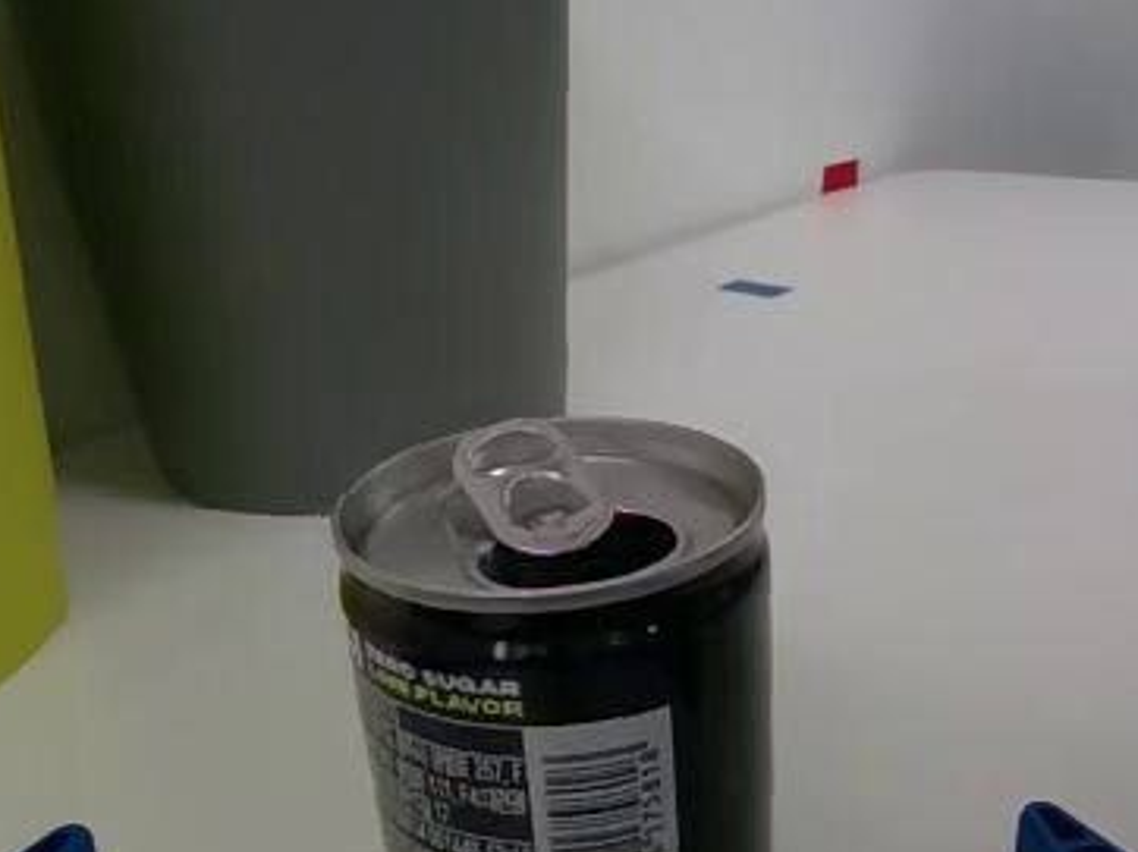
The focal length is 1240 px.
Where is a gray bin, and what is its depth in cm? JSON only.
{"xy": [303, 64], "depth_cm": 34.7}
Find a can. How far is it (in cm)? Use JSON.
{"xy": [564, 693], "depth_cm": 12.9}
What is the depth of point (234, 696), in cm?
31.3
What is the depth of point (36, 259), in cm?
46.7
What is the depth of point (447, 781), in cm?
13.7
